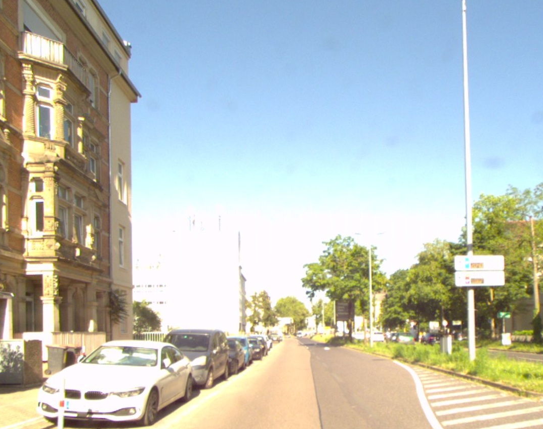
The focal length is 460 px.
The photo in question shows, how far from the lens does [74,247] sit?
1944 centimetres

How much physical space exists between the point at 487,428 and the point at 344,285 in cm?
3303

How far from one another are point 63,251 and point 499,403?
16524 millimetres

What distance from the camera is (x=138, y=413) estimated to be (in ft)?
23.3

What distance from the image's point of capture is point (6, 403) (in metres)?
10.2

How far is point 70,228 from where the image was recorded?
1977 cm

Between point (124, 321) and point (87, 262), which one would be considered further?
point (124, 321)

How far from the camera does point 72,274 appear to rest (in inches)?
751

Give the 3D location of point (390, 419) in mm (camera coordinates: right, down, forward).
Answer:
(2194, 3697, 7675)

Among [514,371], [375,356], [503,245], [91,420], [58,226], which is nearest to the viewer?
[91,420]

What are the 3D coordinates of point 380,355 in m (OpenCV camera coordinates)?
(6.48, 8.17, 25.60)

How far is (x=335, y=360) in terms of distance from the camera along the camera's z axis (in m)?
23.9

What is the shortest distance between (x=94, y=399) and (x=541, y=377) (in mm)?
10117

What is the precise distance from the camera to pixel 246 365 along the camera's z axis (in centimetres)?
2042

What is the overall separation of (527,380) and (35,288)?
17.9 metres

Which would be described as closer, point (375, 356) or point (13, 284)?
point (13, 284)

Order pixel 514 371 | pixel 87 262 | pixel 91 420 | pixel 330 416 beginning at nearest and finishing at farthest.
pixel 91 420 → pixel 330 416 → pixel 514 371 → pixel 87 262

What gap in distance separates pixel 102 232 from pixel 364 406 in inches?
753

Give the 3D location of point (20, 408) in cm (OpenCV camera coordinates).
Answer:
(-541, 416, 965)

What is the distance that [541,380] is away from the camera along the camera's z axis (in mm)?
10026

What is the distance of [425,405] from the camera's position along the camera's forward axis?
901cm

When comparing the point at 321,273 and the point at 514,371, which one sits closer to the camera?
the point at 514,371

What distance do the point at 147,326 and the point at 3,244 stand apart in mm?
25658
